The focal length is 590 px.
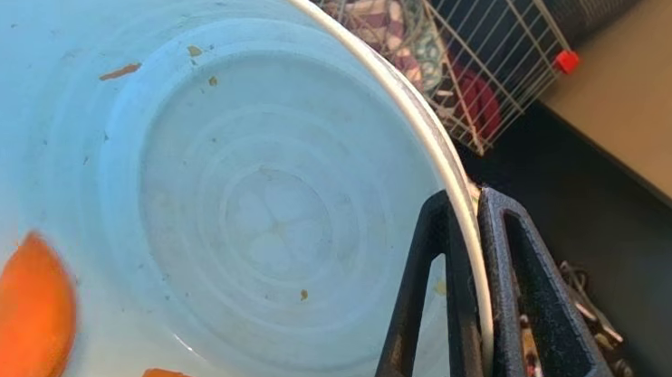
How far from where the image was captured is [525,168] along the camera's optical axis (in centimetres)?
102.9

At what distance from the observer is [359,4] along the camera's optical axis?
892 millimetres

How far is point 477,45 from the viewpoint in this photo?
3.018 feet

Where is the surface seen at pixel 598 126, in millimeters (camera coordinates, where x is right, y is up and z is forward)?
(434, 105, 926)

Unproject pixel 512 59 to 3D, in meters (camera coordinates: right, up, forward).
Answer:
(0.286, 0.210, 0.933)

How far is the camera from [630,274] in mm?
778

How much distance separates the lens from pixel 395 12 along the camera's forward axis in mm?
887

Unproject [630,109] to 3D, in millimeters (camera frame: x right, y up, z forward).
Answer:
(472, 128, 889)

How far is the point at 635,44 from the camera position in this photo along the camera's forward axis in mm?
938

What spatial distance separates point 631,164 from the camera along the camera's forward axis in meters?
0.842

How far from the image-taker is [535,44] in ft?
3.032

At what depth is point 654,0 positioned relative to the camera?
0.955 m
